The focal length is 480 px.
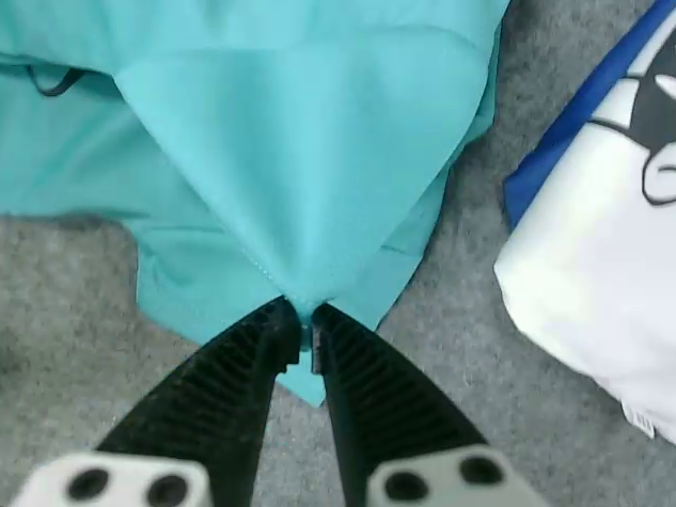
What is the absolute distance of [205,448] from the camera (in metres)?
0.083

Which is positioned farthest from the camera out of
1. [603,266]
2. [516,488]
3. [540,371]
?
[540,371]

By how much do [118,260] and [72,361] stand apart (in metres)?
0.065

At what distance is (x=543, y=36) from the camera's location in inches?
8.35

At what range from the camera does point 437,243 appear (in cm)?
24.0

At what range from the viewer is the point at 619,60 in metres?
0.199

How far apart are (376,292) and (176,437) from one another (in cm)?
16.4

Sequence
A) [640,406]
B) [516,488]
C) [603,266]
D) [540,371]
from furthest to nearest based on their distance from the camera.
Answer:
[540,371] > [640,406] > [603,266] > [516,488]

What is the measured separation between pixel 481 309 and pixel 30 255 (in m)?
0.230

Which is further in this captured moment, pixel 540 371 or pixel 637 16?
pixel 540 371

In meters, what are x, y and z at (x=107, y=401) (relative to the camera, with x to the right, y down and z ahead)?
(-0.128, 0.082, 0.270)

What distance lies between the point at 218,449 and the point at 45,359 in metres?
0.227

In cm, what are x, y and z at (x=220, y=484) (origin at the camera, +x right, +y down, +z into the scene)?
(-1.9, 3.7, 7.7)

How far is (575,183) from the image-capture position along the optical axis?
18.9 cm

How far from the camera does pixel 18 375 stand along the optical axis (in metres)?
0.265

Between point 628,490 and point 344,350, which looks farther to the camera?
point 628,490

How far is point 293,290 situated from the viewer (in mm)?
128

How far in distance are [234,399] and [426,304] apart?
0.169 meters

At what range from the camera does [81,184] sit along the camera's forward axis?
215 mm

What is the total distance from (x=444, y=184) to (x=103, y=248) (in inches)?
6.74

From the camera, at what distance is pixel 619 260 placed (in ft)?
0.636

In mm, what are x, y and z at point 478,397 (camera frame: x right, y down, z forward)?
(76, 78, 265)
